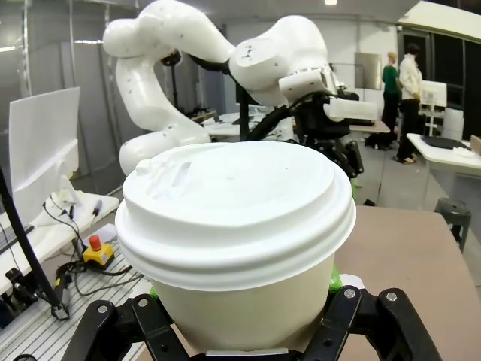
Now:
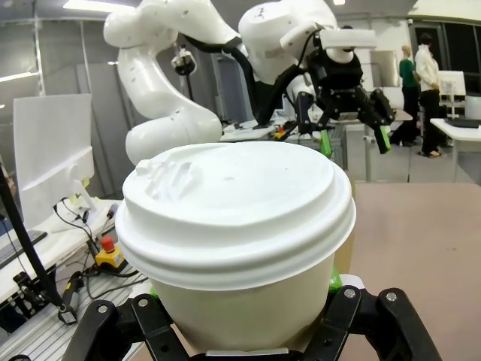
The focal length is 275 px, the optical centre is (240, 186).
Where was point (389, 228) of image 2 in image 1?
[354, 251]
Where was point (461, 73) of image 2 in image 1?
[445, 85]
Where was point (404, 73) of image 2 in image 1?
[387, 79]
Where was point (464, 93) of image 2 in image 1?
[444, 105]
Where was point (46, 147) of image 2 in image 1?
[37, 145]
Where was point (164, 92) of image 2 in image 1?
[159, 107]
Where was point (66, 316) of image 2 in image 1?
[59, 313]
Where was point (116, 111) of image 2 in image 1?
[98, 93]
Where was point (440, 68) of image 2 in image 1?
[423, 78]
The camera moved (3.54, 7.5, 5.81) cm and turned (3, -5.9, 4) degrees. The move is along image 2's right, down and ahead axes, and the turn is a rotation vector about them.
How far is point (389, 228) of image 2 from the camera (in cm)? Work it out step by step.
Match in image 1: (354, 251)
Lens distortion: too large to triangulate
Depth by eye ≈ 48.0 cm
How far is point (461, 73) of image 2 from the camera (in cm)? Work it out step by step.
Match in image 1: (445, 85)
Lens distortion: too large to triangulate
Depth by eye ≈ 326.0 cm
